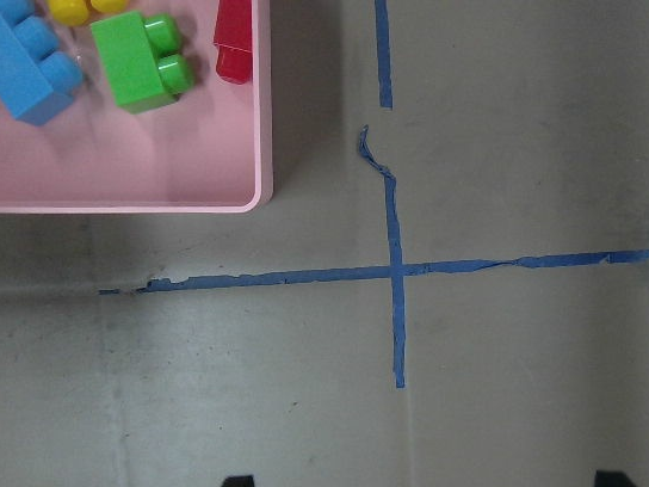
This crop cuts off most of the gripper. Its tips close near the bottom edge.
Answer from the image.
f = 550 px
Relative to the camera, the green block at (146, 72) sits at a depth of 41.5 centimetres.
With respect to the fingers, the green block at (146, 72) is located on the left.
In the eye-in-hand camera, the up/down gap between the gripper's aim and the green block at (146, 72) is 18.9 centimetres up.
